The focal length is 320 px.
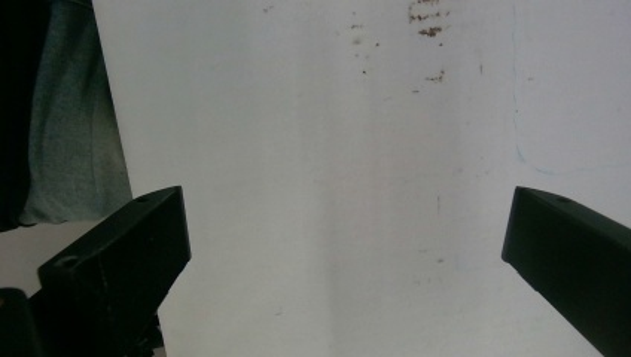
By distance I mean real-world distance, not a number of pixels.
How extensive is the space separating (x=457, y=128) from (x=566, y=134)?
8.6cm

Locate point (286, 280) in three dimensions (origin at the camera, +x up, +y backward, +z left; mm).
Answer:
(-82, -259, 23)

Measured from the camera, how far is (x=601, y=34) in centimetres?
23.6

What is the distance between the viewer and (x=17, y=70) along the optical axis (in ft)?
0.984

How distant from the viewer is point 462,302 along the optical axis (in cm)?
26.7

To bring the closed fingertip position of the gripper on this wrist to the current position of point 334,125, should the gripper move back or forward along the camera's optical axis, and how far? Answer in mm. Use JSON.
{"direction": "forward", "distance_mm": 129}

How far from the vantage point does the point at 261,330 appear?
266 millimetres

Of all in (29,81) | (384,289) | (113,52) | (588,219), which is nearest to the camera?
(588,219)

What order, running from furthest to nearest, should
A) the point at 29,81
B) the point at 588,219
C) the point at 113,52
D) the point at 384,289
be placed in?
the point at 29,81 → the point at 384,289 → the point at 113,52 → the point at 588,219

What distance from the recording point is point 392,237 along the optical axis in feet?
0.841

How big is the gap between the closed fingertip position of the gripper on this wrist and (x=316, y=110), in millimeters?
139

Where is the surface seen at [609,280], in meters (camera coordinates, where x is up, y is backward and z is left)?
(-0.021, -0.067, -0.062)

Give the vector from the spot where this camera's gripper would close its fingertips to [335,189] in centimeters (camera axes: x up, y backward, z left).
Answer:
(-0.2, -13.7, -0.7)

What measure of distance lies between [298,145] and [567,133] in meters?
0.207

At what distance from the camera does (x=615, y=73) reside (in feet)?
0.790

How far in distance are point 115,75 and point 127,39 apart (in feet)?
0.087

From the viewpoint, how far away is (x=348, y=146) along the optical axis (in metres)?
0.244

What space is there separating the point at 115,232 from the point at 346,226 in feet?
0.657

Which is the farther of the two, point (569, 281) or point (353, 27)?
point (353, 27)

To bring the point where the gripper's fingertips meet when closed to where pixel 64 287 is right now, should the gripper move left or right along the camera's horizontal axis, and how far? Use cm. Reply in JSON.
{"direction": "left", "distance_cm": 5.1}

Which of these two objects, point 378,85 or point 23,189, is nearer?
point 378,85

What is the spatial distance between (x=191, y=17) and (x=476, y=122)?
0.222 meters

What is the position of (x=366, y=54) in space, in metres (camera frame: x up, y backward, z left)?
(0.090, -0.234, -0.038)

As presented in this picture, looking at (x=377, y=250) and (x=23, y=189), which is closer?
(x=377, y=250)

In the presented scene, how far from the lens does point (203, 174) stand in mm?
244

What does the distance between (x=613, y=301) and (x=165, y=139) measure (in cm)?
24.9

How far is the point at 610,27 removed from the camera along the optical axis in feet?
0.772
